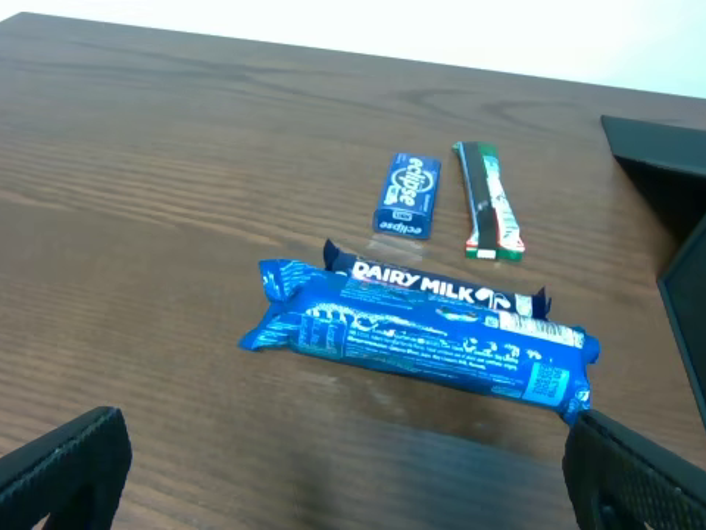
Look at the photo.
Camera-to-spot at pixel (483, 243) range?
[1] 493mm [2] 335mm
-> 2
Of the two, the spot at pixel (174, 228) and the spot at pixel (97, 99), which one is farther back?
[1] the spot at pixel (97, 99) [2] the spot at pixel (174, 228)
-> 1
Tell me how far it is between the spot at pixel (483, 243) and the spot at pixel (174, 228).
[1] 220mm [2] 359mm
-> 1
What's the range from the camera to the spot at pixel (381, 49)?
[1] 588mm [2] 982mm
-> 1
